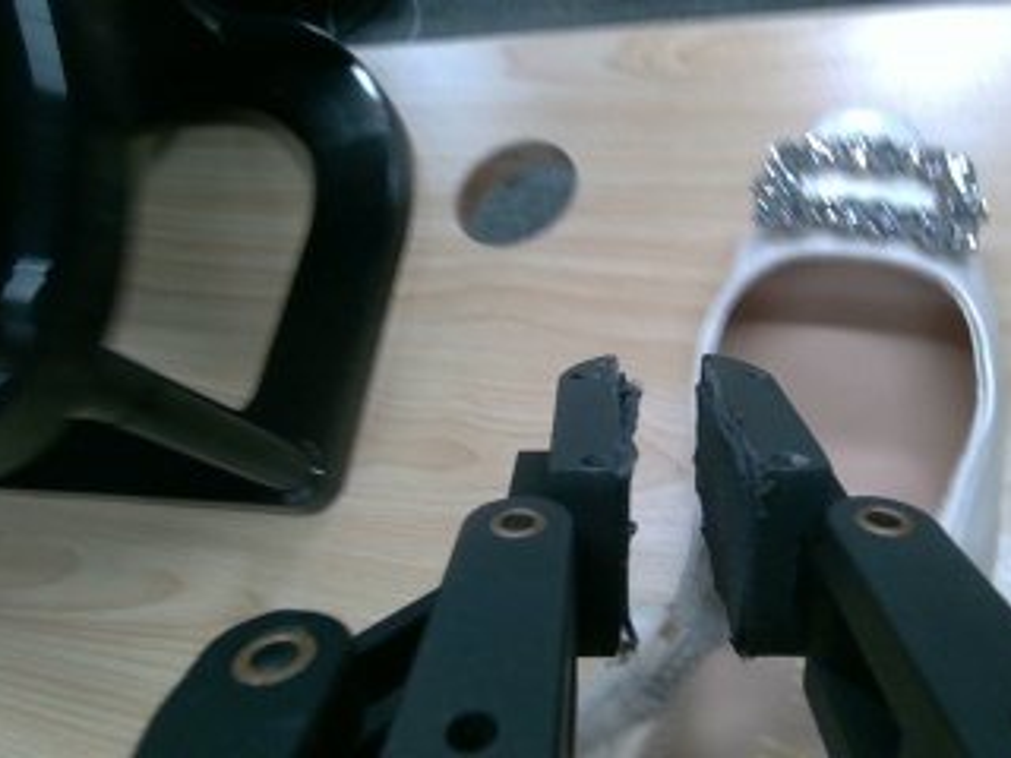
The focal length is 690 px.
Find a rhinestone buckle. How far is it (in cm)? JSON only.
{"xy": [867, 191], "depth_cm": 18.8}
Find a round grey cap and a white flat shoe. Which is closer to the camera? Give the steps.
Round grey cap: pixel (516, 191), depth ≈ 27.0 cm
White flat shoe: pixel (860, 358), depth ≈ 20.2 cm
Comparison: 20.2 < 27.0
Answer: white flat shoe
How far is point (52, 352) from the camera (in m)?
0.141
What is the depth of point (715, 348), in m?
0.207
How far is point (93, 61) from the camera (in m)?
0.140
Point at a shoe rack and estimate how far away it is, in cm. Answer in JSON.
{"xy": [355, 244], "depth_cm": 25.9}
